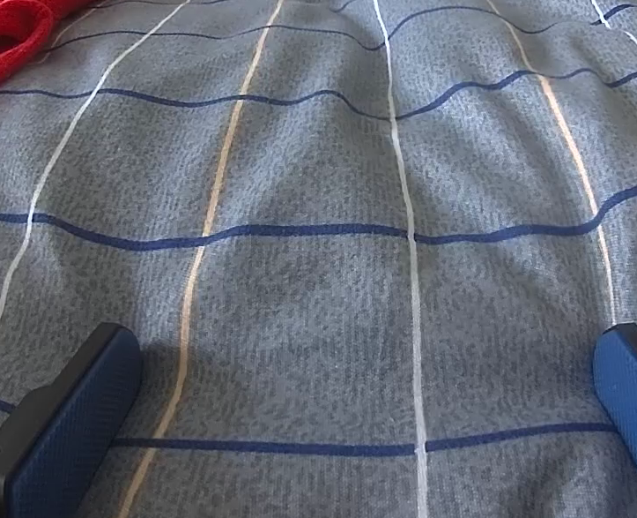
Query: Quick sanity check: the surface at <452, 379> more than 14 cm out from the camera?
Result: No
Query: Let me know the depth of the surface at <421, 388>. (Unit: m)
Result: Approximately 0.09 m
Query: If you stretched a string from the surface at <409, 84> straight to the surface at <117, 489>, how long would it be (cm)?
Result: Approximately 14 cm
